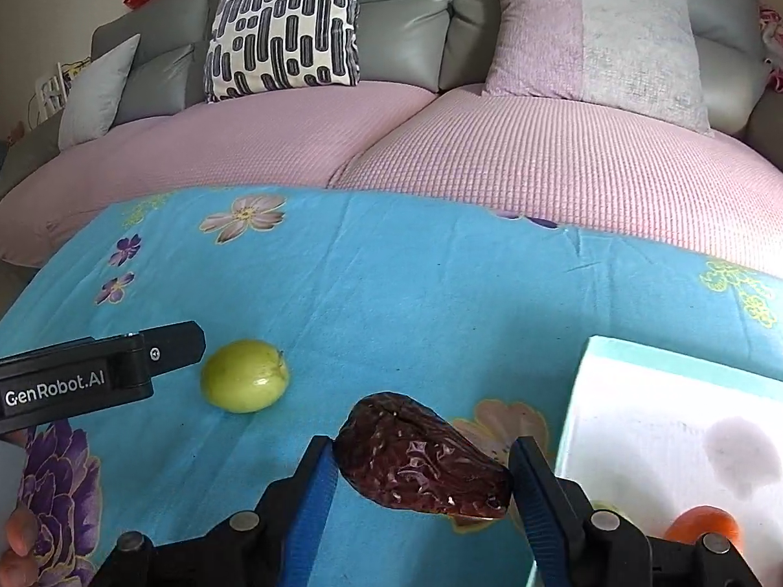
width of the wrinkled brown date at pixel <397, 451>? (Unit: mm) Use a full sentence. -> Width-wise, the wrinkled brown date at pixel <397, 451> comes in at 28 millimeters.
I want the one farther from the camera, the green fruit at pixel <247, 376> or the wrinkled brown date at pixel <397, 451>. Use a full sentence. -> For the green fruit at pixel <247, 376> versus the wrinkled brown date at pixel <397, 451>, the deeper object is the green fruit.
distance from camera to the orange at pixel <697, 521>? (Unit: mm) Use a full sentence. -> Along the camera's viewing axis, the orange at pixel <697, 521> is 116 millimeters out.
